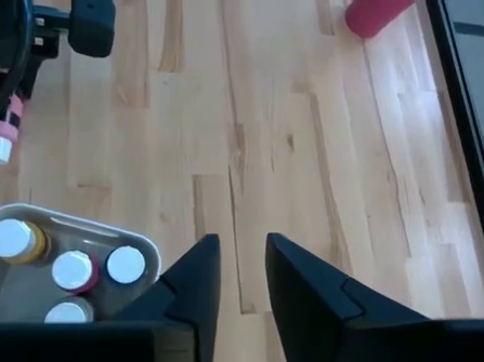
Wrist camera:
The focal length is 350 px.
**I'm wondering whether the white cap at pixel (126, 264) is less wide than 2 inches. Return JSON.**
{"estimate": true}

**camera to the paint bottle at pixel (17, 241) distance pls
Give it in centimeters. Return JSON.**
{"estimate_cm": 24.7}

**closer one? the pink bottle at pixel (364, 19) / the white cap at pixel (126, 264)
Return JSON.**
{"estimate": "white cap"}

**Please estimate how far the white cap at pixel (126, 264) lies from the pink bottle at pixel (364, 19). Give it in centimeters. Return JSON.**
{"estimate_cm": 46.6}

